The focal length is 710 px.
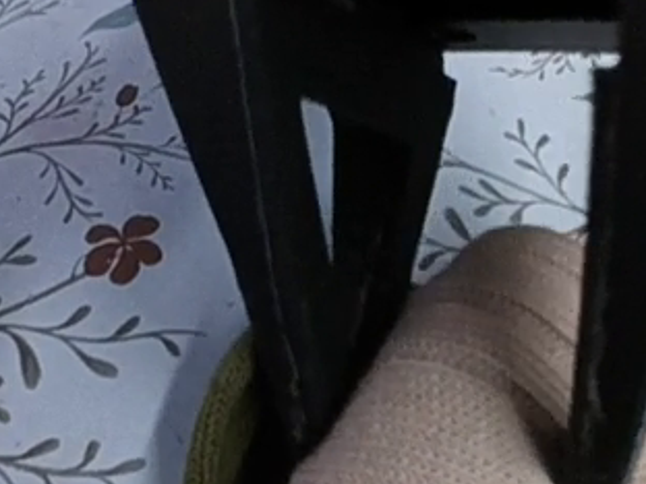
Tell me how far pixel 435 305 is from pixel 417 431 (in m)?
0.021

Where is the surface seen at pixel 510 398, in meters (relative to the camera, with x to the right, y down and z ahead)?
(0.024, 0.020, 0.087)

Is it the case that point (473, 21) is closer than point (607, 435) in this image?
No

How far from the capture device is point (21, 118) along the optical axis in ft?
0.547

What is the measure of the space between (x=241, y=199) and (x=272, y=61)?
0.062 feet

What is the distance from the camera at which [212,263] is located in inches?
5.90

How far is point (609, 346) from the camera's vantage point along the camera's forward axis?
0.073m

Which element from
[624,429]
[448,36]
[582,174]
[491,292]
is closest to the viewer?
[624,429]

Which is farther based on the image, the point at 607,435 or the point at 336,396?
the point at 336,396

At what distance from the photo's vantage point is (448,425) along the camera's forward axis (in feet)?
0.278

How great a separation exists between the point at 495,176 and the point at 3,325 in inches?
4.86

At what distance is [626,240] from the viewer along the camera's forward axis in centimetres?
6.8

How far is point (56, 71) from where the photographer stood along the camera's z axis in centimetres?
17.8

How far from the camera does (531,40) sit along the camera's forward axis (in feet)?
0.381

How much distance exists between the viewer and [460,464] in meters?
0.081

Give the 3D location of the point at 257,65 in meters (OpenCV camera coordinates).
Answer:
(-0.009, -0.023, 0.090)

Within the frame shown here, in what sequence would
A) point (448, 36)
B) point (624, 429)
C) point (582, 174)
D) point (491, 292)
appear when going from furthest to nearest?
1. point (582, 174)
2. point (448, 36)
3. point (491, 292)
4. point (624, 429)

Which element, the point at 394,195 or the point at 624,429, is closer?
the point at 624,429

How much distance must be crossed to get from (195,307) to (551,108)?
0.123m

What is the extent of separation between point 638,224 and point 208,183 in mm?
57

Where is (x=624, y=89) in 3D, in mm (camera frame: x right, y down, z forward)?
(29, -15, 64)

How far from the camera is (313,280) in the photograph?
102 millimetres

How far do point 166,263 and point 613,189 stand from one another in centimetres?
10.3
